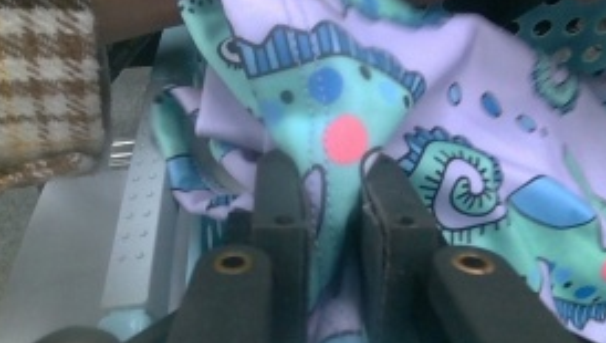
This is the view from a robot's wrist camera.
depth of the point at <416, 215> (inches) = 3.1
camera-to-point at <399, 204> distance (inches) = 3.3
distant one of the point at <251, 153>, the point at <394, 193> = point at <251, 153>
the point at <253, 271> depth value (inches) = 2.7
